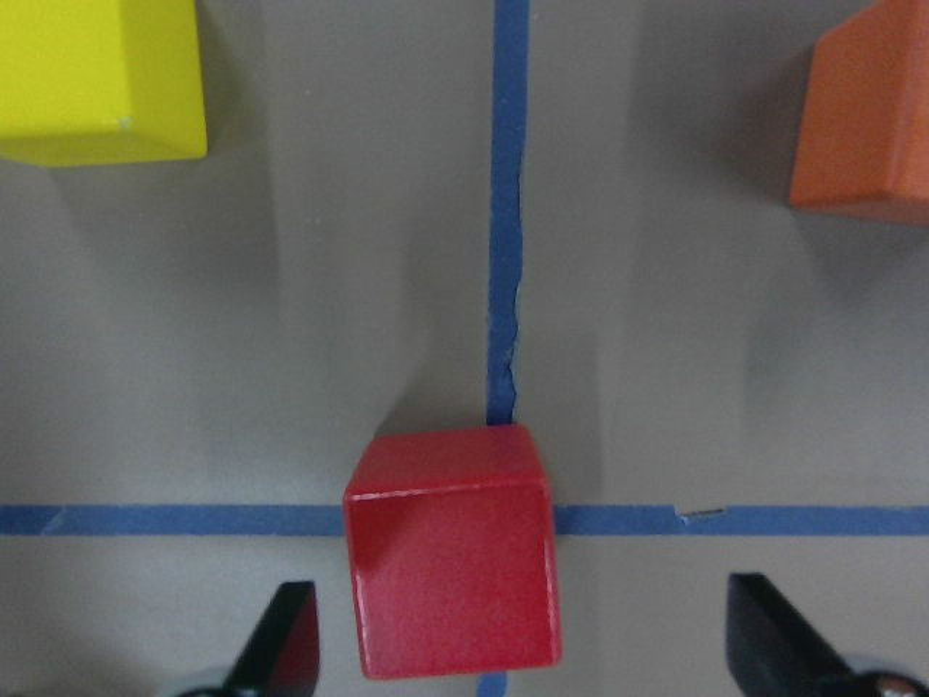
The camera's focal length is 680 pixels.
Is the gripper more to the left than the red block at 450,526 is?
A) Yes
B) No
B)
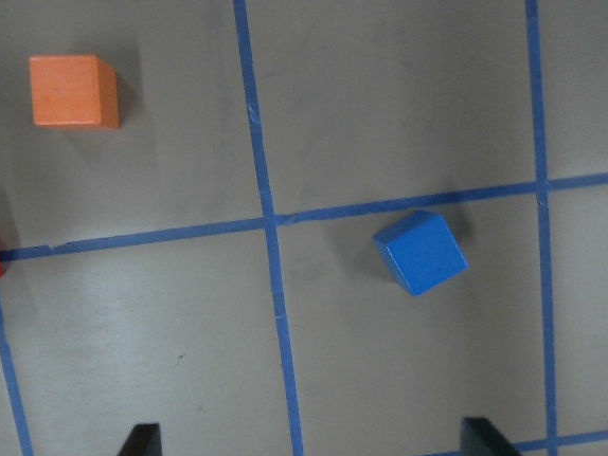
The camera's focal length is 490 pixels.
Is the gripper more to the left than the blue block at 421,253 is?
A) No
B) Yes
B)
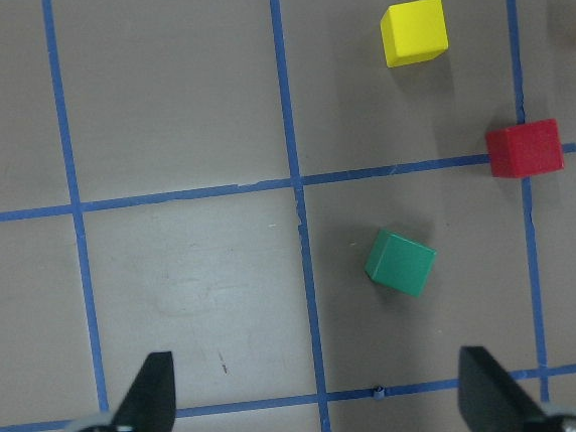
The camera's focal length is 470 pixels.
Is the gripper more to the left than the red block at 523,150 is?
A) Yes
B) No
A)
